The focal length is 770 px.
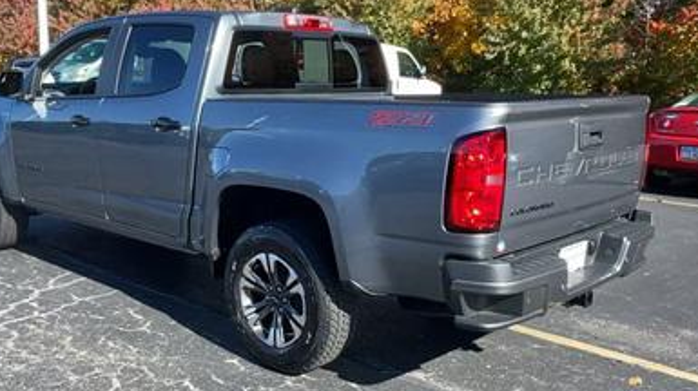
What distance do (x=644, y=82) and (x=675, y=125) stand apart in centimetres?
945

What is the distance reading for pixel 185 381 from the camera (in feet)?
12.7

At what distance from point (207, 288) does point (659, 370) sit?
2.99 m

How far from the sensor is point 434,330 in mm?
4769

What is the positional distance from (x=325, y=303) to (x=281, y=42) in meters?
1.81

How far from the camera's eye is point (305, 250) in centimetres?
380

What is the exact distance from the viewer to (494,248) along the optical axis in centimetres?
333

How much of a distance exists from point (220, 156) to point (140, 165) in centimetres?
78

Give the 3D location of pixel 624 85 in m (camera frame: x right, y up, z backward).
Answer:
(6.57, 2.61, -18.75)

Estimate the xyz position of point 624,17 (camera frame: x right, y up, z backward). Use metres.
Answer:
(6.44, 4.17, -18.46)

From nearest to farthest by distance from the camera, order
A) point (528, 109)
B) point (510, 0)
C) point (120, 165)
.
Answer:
point (528, 109)
point (120, 165)
point (510, 0)

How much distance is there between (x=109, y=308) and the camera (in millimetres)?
4971

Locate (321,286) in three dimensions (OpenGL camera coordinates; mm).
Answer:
(-135, -451, -3762)

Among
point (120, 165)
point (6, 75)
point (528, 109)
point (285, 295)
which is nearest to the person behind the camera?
point (528, 109)

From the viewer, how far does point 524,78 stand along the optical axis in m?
17.2

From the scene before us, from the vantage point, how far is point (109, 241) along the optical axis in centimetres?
680

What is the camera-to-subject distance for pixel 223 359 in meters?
4.19

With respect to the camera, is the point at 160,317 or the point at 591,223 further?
the point at 160,317

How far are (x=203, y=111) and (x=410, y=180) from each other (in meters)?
1.45

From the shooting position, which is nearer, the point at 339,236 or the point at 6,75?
the point at 339,236

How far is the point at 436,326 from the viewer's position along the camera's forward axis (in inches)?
190

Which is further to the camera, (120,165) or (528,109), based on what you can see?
(120,165)

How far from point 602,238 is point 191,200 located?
2.25m
